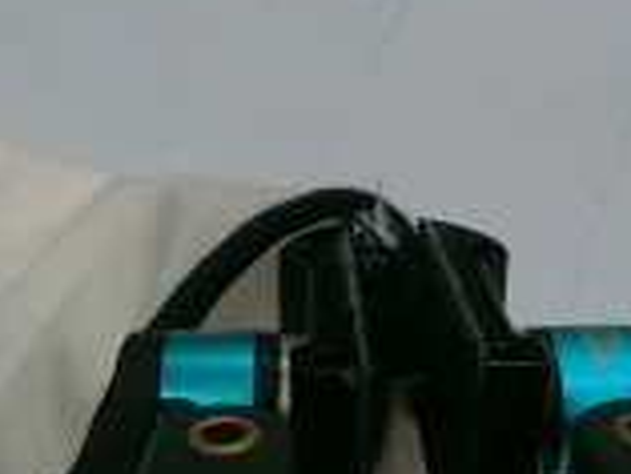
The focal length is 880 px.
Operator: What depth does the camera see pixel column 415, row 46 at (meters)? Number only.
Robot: 0.252
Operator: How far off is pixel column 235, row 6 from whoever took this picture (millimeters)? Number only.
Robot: 277
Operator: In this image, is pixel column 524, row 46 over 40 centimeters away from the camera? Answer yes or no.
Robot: no
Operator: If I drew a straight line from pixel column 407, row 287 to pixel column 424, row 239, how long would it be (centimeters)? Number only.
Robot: 0.6
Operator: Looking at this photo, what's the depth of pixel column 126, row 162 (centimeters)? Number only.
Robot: 23.9
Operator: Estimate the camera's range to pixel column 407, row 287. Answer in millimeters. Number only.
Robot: 108
